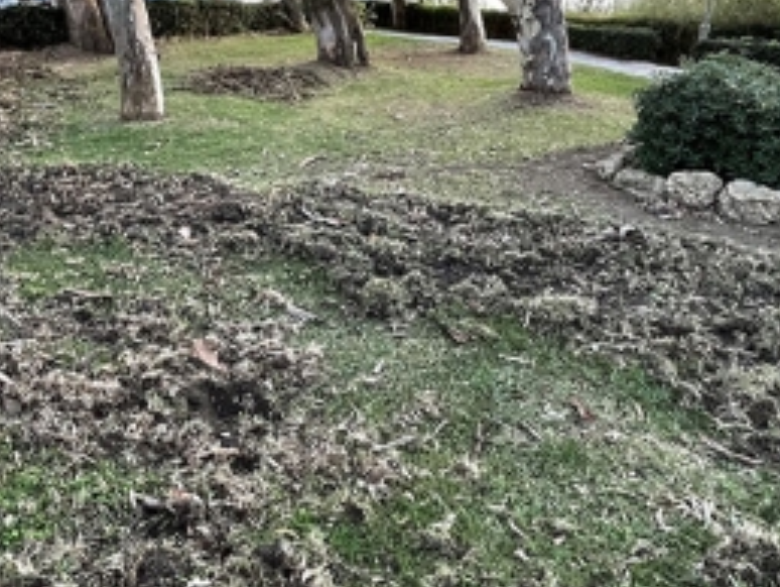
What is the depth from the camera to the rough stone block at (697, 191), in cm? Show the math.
Opposite edges: (664, 186), (722, 186)
Actual span across the view ~ 41.1 cm
Span in pixels = 722 - 664 = 58 px
Focal length ~ 700 px
Distance from the camera = focal length * actual span / span in pixels = 700 * 41.1 / 58 = 496.0 cm
